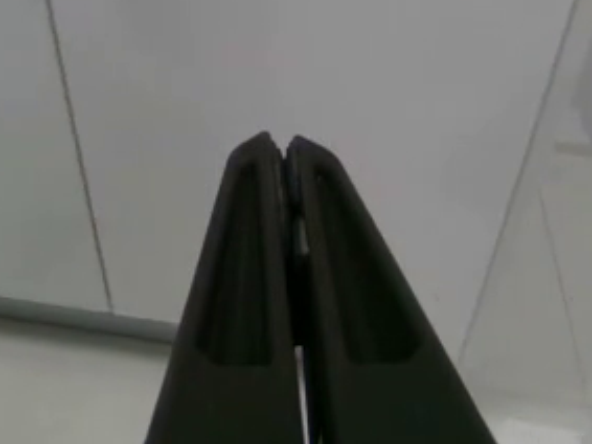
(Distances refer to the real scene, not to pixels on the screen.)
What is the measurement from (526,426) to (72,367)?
0.51 m

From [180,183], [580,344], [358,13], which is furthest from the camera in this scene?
[580,344]

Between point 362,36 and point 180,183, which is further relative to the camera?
point 180,183

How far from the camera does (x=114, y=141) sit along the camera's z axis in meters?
0.59

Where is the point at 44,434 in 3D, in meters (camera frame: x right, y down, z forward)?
(-0.276, 0.233, 0.748)

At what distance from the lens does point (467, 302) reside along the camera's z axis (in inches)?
25.76

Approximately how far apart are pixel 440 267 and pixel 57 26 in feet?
1.26

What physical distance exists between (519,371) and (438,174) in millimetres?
361

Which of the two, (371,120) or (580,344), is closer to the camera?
(371,120)

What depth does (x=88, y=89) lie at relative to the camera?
550 mm

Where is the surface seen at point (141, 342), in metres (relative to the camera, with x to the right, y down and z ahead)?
(-0.189, 0.146, 0.832)

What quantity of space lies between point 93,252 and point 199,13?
311 millimetres

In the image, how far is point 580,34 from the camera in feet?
1.58

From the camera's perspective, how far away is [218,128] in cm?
55.7

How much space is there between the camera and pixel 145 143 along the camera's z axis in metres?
0.58

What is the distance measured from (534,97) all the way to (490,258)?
165 mm

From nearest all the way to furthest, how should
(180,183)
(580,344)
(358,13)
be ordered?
(358,13) → (180,183) → (580,344)

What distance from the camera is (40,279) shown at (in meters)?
0.74

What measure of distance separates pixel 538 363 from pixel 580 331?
2.89 inches

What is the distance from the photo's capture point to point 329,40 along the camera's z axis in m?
0.49

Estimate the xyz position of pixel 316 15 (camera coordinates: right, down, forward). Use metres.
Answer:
(0.014, -0.145, 0.479)

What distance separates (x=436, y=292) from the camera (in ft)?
2.13
